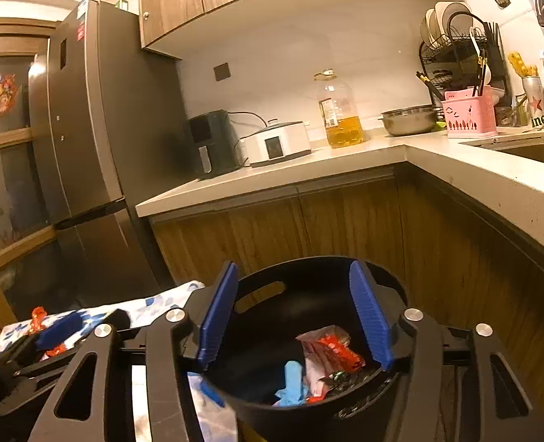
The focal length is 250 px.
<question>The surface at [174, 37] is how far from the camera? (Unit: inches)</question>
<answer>The z-distance from the camera to the surface at [174, 37] is 36.0 inches.</answer>
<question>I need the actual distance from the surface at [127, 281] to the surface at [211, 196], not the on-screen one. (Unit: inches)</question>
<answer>The estimated distance from the surface at [211, 196] to the surface at [127, 281] is 21.3 inches.</answer>
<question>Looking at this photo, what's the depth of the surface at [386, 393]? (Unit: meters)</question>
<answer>Seen from the camera, the surface at [386, 393] lies at a depth of 0.159 meters.</answer>
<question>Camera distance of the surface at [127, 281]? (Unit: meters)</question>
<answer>Relative to the camera, the surface at [127, 281] sits at a depth of 0.921 meters.</answer>
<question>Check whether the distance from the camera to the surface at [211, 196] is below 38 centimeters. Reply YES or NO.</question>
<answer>NO.</answer>
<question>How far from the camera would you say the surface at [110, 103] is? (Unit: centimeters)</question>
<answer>The surface at [110, 103] sits 78.1 centimeters from the camera.</answer>
